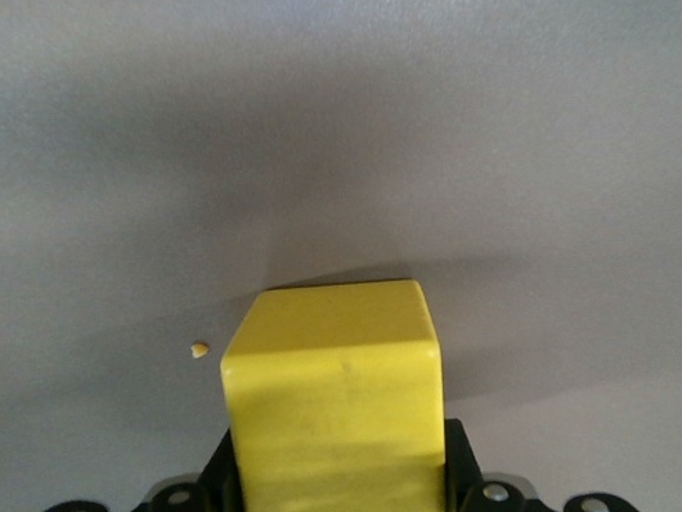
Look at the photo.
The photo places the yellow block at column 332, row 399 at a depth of 12.0 centimeters.
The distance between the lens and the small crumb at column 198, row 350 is 18.1 centimeters.
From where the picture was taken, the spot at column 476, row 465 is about 12.8 centimeters away.
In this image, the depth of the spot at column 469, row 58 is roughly 14.3 centimeters.
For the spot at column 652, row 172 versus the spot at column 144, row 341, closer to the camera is the spot at column 652, row 172.
